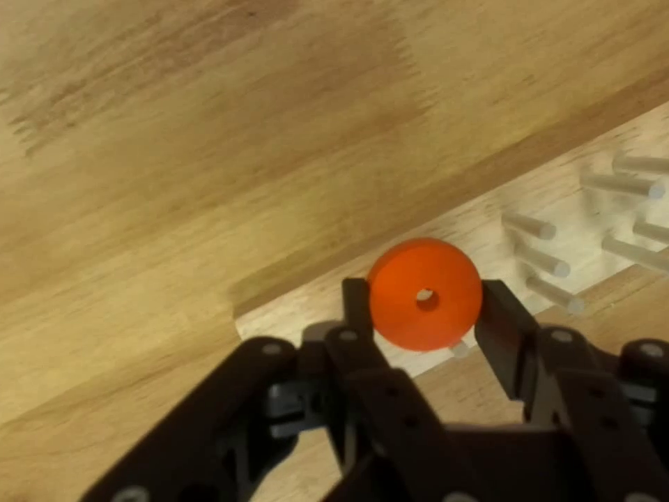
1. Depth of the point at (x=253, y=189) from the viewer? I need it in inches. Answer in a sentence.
It's 7.3in away.
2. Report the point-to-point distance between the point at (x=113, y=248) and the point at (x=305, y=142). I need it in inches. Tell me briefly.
Estimated: 3.1in.
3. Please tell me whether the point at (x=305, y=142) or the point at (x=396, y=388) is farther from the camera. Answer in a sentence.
The point at (x=305, y=142), it's more distant.
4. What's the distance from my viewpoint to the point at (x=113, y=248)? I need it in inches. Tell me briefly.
7.2in or so.
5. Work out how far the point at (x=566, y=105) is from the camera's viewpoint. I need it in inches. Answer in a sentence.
It's about 7.7in away.
